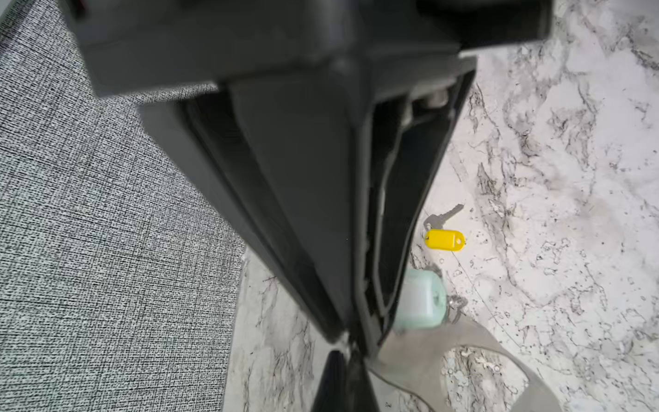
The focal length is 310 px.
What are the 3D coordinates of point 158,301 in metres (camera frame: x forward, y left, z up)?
(0.577, 0.305, -0.158)

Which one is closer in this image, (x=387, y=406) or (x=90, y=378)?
(x=387, y=406)

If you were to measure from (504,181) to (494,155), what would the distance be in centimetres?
3.4

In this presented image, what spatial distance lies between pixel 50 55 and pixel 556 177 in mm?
758

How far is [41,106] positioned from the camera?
505 mm

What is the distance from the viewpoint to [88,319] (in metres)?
0.504

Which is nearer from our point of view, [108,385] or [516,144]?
[516,144]

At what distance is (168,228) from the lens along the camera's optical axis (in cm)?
61.5

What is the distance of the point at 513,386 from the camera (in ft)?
0.942

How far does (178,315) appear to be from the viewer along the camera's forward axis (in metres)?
0.594

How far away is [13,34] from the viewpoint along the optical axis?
0.493 meters

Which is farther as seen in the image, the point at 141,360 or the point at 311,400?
the point at 141,360

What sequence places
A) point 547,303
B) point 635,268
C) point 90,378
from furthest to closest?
point 90,378 > point 547,303 > point 635,268

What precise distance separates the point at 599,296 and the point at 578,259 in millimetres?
33

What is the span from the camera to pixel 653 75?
0.274 metres

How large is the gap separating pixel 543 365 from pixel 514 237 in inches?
4.39

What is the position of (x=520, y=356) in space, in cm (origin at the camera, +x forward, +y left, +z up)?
(29.0, -17.9, -13.1)

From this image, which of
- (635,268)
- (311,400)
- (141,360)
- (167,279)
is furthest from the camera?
(167,279)

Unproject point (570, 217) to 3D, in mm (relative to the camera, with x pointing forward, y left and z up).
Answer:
(290, -233, -10)

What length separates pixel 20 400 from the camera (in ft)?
1.429

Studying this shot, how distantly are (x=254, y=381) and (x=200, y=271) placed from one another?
228mm

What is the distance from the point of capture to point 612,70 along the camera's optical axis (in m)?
0.298

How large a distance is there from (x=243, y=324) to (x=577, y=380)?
19.86 inches
